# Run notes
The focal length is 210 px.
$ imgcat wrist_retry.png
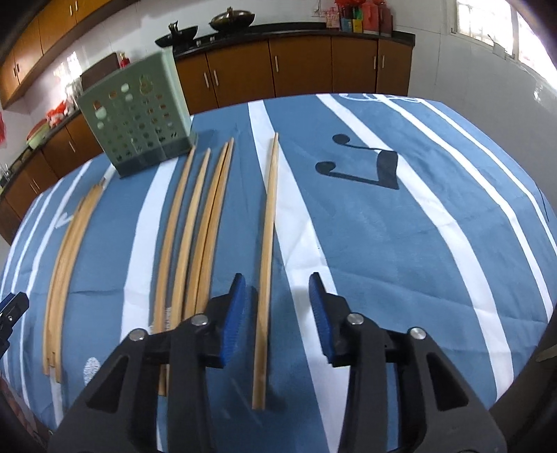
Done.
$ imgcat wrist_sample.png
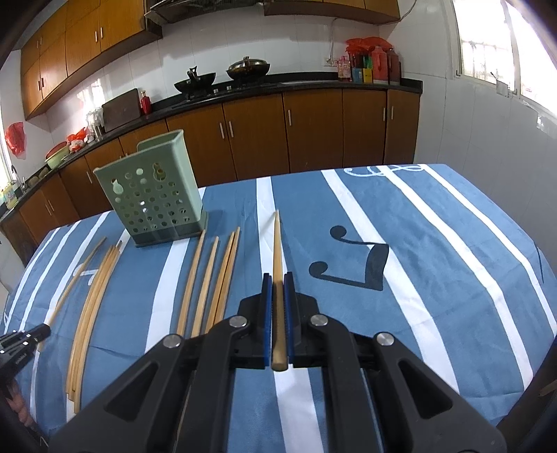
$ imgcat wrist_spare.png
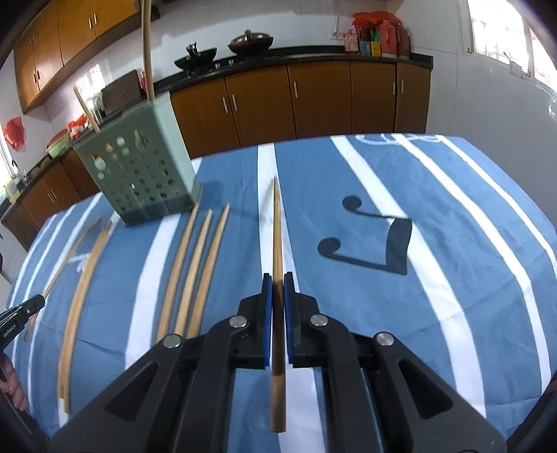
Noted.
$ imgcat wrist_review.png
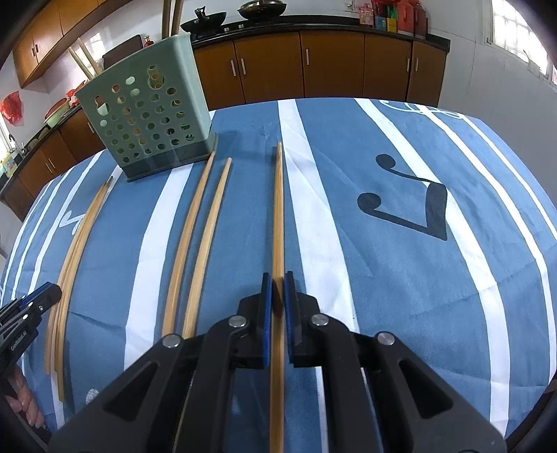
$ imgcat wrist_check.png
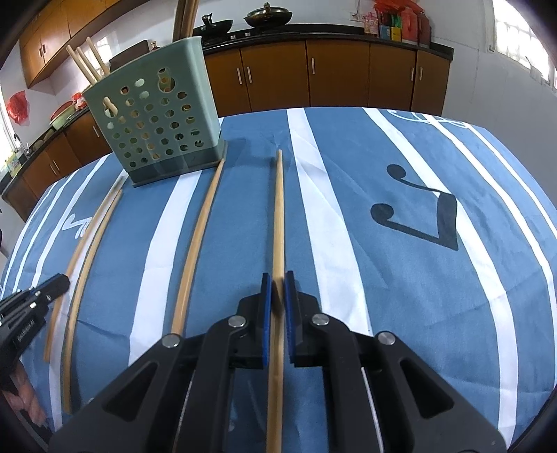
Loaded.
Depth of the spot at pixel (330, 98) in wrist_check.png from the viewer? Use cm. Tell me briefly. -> 119.0 cm.
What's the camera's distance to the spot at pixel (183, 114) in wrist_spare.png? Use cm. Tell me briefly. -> 111.8 cm.
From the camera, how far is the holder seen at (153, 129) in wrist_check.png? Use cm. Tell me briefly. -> Maybe 17.8 cm.
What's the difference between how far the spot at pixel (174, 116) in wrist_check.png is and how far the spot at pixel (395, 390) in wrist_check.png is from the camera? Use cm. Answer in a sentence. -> The spot at pixel (174, 116) in wrist_check.png sits 13.1 cm further back.
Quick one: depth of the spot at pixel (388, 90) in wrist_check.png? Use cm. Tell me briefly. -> Close to 111.6 cm.
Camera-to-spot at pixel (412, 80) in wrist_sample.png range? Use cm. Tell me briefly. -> Roughly 121.3 cm from the viewpoint.
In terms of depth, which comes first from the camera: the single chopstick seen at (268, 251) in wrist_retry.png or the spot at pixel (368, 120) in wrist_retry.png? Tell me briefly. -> Looks like the single chopstick seen at (268, 251) in wrist_retry.png.
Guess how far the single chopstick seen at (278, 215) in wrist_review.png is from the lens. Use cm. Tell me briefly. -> Its depth is about 16.1 cm.
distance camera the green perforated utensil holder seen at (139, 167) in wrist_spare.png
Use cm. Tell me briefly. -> Looks like 20.4 cm.
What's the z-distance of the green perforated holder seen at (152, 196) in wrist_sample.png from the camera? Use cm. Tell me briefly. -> Roughly 24.7 cm from the viewpoint.
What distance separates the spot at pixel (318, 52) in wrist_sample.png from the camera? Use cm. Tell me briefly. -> It's 140.9 cm away.
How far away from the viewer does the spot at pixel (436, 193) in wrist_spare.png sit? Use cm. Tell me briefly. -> Approximately 22.3 cm.
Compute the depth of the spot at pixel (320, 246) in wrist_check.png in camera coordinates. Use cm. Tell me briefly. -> It's about 14.7 cm away.
